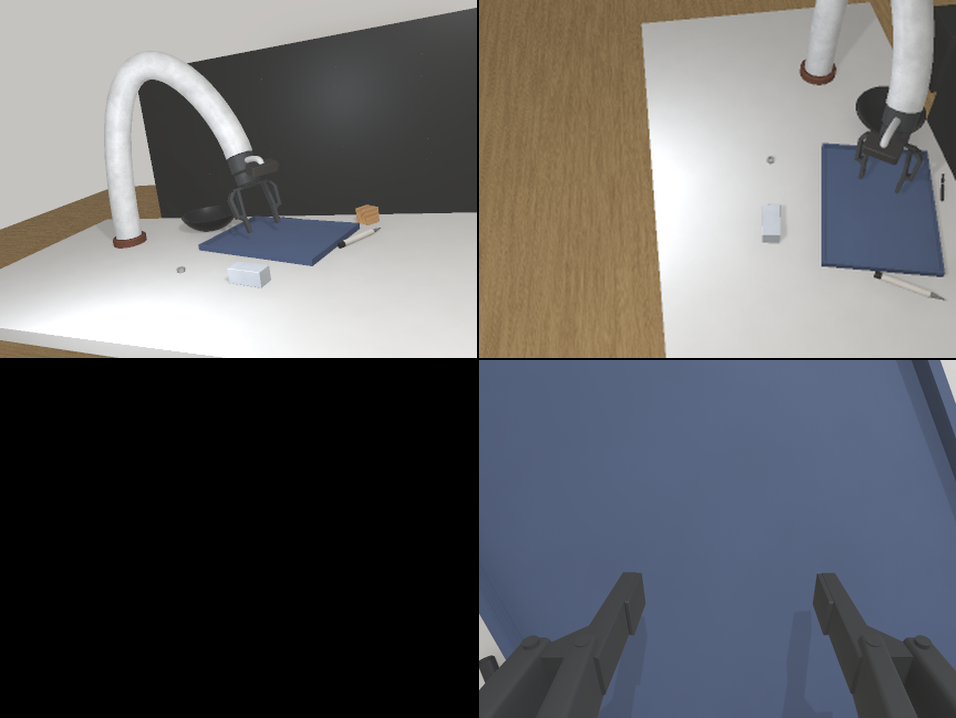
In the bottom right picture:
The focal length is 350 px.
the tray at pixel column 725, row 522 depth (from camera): 16.6 centimeters
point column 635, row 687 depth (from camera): 18.2 centimeters
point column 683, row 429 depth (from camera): 16.1 centimeters
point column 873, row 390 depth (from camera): 15.1 centimeters
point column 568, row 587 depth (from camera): 17.7 centimeters
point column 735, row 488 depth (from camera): 16.3 centimeters
